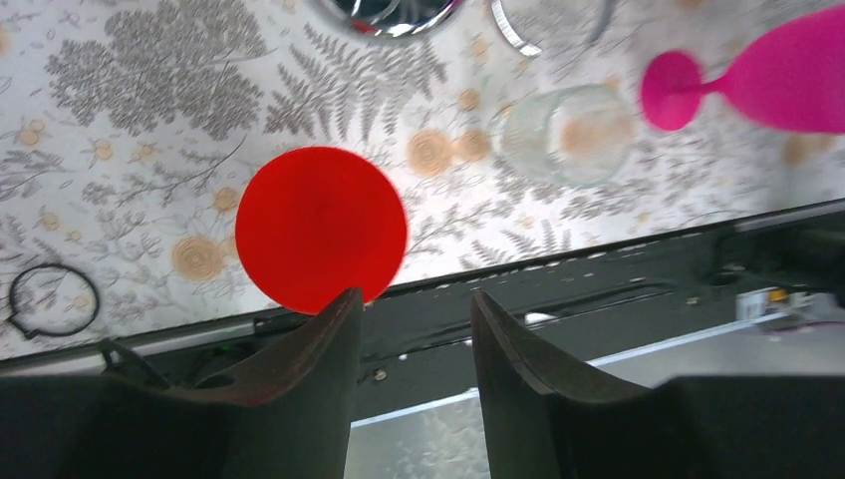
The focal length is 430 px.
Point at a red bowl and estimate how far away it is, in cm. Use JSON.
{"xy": [321, 225], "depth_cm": 21.8}
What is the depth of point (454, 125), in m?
0.37
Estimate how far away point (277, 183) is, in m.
0.20
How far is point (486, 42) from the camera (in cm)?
36.3
